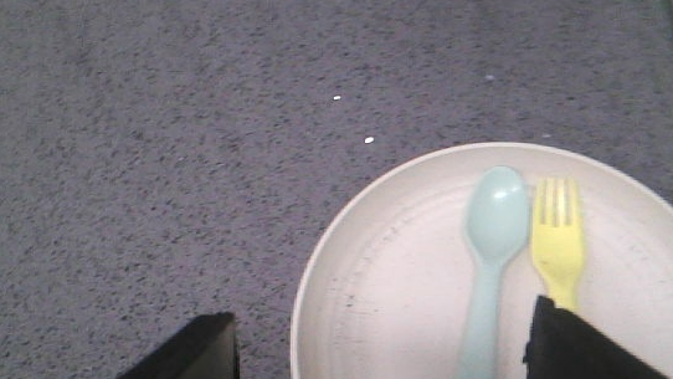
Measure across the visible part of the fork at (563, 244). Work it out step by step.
Actual size ≈ 2.6 cm
Edges: (530, 244), (584, 244)
Size in the image = 584 - 530 = 54 px
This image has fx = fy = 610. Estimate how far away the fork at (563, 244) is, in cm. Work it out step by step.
Depth = focal length × actual size / size in the image = 610 × 2.6 / 54 = 29.4 cm
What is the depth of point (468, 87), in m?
0.369
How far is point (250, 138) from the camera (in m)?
0.367
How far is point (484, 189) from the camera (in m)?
0.320
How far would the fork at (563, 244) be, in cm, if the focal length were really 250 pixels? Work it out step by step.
Depth = focal length × actual size / size in the image = 250 × 2.6 / 54 = 12.0 cm
